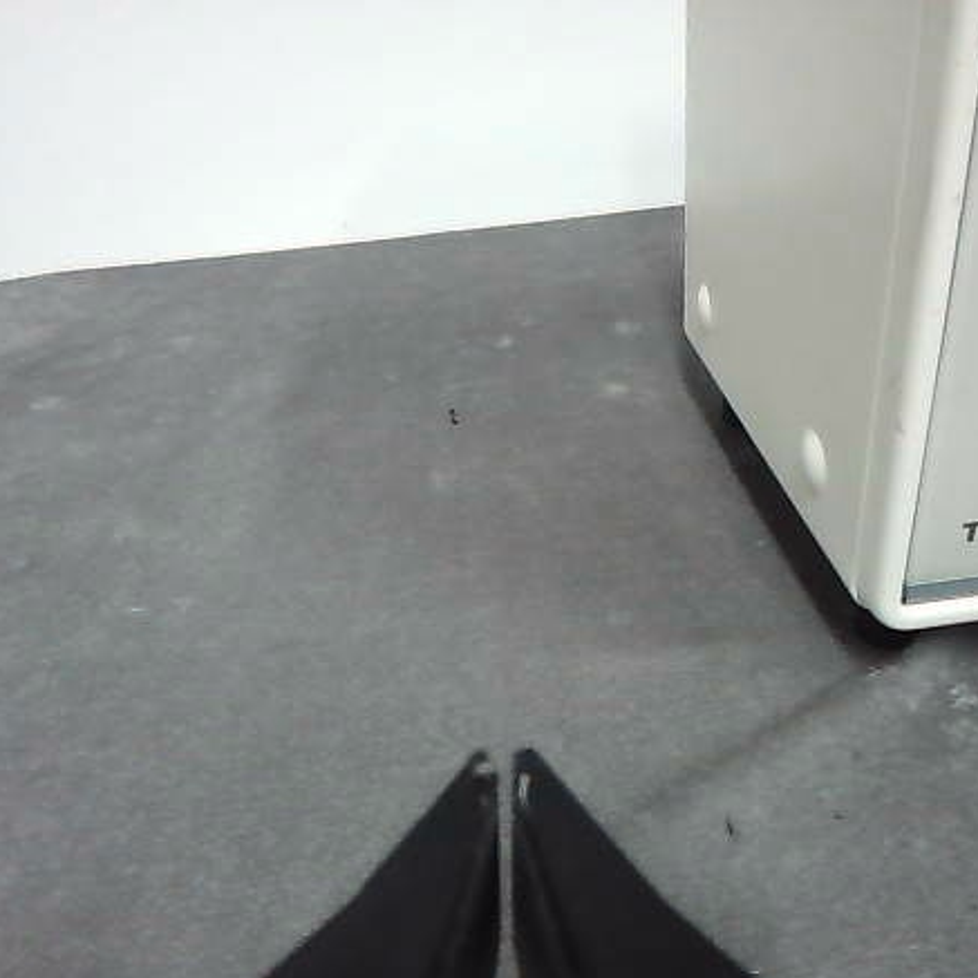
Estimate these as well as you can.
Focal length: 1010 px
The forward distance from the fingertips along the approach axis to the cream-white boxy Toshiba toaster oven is 10.3cm.
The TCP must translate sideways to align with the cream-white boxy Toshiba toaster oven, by 9.0cm right.
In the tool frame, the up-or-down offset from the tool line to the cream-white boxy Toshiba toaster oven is 6.0cm up.
